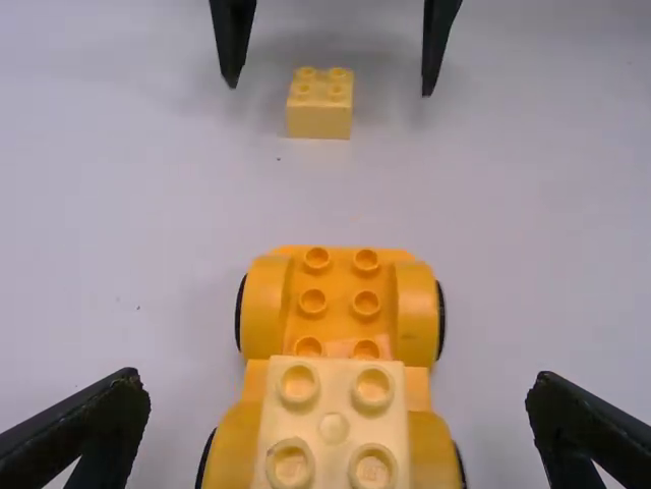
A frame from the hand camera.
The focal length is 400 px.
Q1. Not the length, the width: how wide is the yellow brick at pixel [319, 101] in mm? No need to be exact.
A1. That'd be about 32 millimeters.

